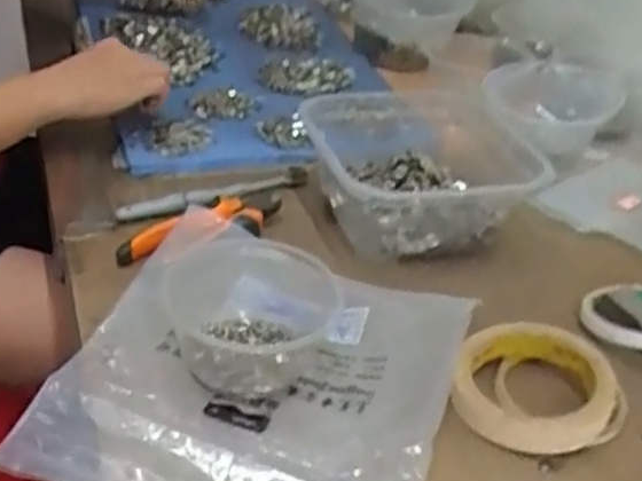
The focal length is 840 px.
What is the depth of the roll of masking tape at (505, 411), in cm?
54.5
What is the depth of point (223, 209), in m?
0.666
